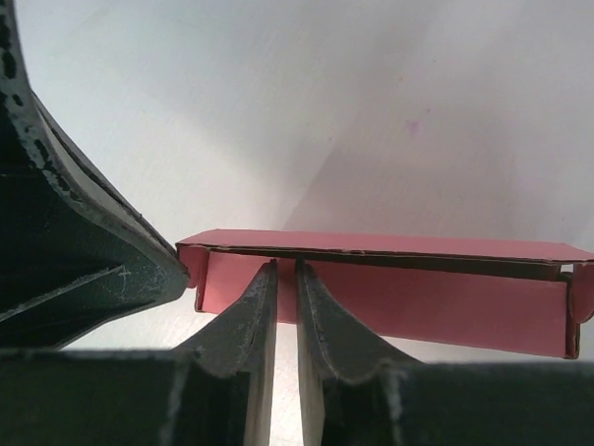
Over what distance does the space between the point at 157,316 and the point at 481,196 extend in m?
0.192

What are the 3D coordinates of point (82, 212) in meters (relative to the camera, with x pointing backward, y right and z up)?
(-0.086, -0.044, 0.002)

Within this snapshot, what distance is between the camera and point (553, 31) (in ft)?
0.699

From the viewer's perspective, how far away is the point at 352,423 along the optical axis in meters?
0.046

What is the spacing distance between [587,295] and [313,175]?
144mm

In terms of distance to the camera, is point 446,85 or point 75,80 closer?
point 446,85

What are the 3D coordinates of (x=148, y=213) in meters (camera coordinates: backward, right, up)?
(-0.259, -0.092, 0.006)

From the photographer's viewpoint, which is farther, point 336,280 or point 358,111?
point 358,111

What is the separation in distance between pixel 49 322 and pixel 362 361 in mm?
86

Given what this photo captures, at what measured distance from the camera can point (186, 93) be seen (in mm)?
261

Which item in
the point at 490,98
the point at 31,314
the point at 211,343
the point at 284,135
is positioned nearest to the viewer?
the point at 211,343

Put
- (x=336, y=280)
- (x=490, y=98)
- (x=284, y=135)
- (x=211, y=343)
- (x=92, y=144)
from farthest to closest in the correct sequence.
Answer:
(x=92, y=144)
(x=284, y=135)
(x=490, y=98)
(x=336, y=280)
(x=211, y=343)

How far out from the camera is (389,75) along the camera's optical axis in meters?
0.231

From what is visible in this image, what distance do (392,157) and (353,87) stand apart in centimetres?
4.6

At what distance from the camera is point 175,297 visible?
144mm

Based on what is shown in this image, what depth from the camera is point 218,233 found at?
166 millimetres

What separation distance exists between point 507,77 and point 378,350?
19.3 centimetres

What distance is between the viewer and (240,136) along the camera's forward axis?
0.249 m

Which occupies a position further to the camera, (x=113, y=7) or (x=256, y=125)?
(x=113, y=7)

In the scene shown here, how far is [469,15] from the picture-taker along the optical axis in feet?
0.735

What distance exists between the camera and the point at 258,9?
10.05 inches

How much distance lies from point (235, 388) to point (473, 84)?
221 mm

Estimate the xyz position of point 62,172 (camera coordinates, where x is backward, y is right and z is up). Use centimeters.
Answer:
(-7.4, -4.2, 0.9)
